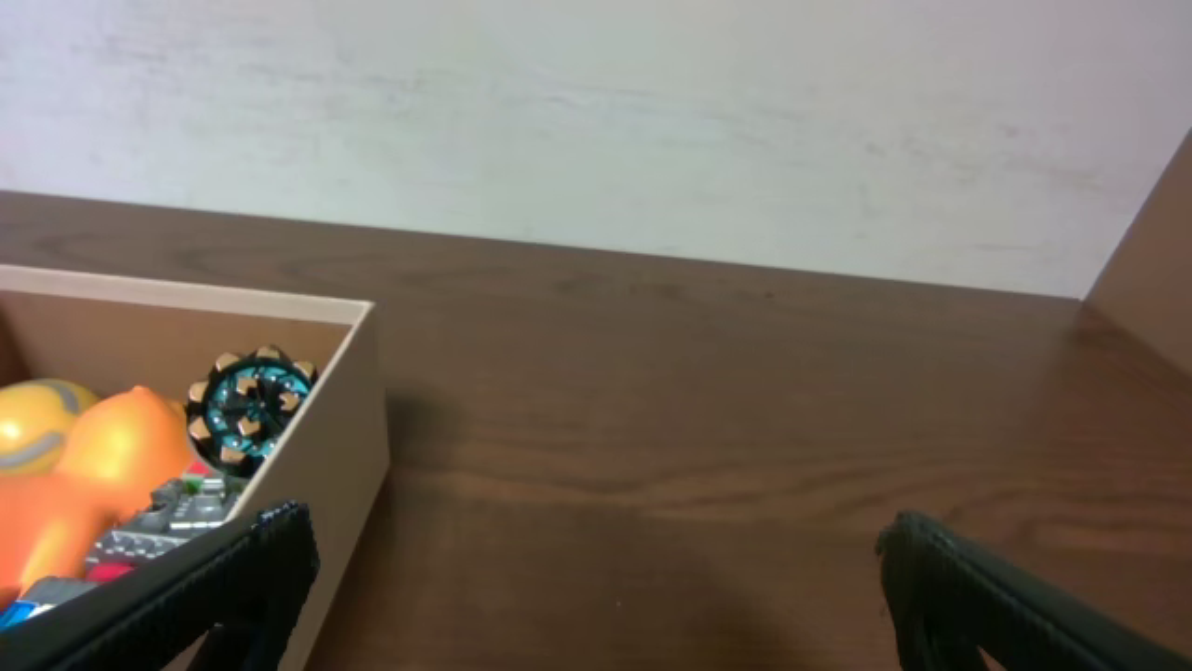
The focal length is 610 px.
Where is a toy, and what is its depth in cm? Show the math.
Position in the image: (250, 394)
Opposite edges: (205, 459), (277, 348)
Span in the image = sqrt((277 - 205)**2 + (459 - 348)**2) = 132 px
Physical span ~ 4.8 cm
Depth = focal length * physical span / span in the image = 610 * 4.8 / 132 = 22.2 cm
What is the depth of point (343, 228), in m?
0.592
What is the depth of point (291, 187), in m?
0.589
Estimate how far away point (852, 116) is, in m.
0.542
